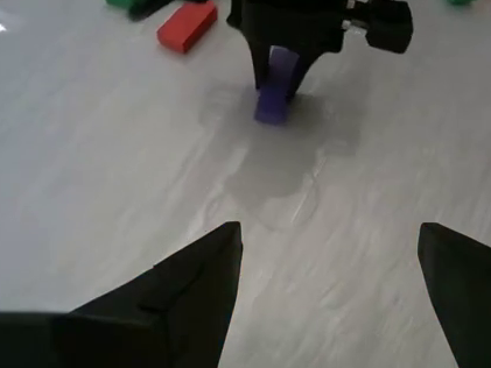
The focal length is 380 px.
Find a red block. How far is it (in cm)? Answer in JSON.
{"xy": [181, 32], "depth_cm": 35.3}
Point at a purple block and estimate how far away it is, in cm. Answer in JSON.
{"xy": [272, 108], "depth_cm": 32.1}
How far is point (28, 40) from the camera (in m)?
0.355
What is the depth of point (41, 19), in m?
0.367
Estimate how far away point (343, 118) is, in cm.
34.3
